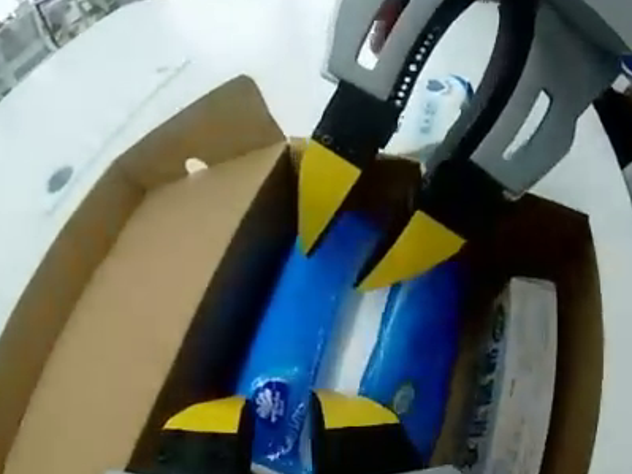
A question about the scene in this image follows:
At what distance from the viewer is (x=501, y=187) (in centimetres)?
9.4

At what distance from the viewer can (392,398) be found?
0.117 metres

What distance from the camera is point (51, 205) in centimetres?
26.7

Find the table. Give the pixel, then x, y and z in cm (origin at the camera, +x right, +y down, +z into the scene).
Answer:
[68,119], at (-34.4, -17.4, 36.1)

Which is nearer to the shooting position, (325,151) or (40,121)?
(325,151)

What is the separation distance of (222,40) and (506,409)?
0.532 metres

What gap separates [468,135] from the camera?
92mm

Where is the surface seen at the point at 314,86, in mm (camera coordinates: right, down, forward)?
(2, -160, 333)

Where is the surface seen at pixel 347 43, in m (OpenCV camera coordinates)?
(0.011, -0.058, 0.089)

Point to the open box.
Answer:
[116,341]

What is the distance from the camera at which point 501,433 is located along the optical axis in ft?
0.328

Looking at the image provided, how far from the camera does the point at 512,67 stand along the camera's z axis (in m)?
0.076

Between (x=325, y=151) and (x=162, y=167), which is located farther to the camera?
(x=162, y=167)

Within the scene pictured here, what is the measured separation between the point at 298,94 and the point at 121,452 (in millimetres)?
332

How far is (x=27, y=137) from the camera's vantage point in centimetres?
36.0

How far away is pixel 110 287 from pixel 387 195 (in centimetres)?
16.7

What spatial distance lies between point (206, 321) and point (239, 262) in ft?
0.090

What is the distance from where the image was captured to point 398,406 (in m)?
0.116
